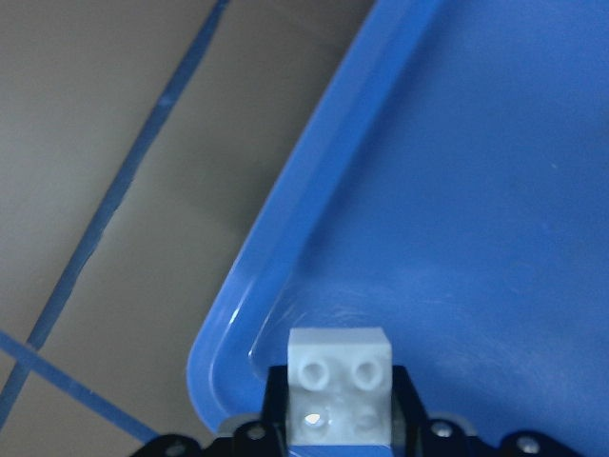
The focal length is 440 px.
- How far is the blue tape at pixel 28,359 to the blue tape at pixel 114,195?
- 0.114 m.
